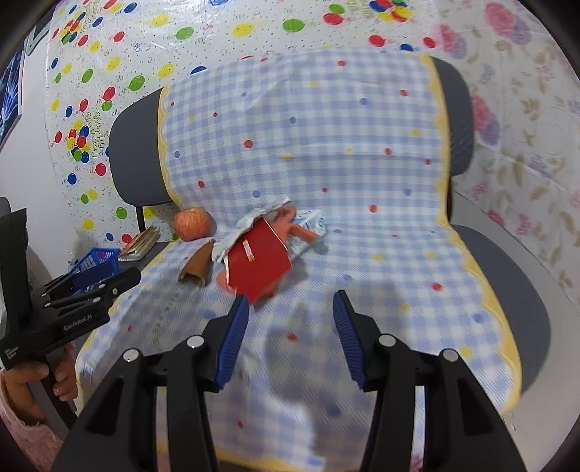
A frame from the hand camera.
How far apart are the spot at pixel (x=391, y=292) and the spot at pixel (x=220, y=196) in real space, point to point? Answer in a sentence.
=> distance from the spot at pixel (x=391, y=292) to the spot at pixel (x=220, y=196) is roughly 35.4 cm
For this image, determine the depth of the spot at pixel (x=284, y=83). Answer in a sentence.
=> The spot at pixel (x=284, y=83) has a depth from the camera of 32.1 cm.
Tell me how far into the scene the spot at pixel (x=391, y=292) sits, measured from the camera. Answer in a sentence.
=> In this image, the depth of the spot at pixel (x=391, y=292) is roughly 24.7 cm.
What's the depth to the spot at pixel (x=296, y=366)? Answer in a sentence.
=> The distance between the camera and the spot at pixel (x=296, y=366) comes out to 17.8 cm.
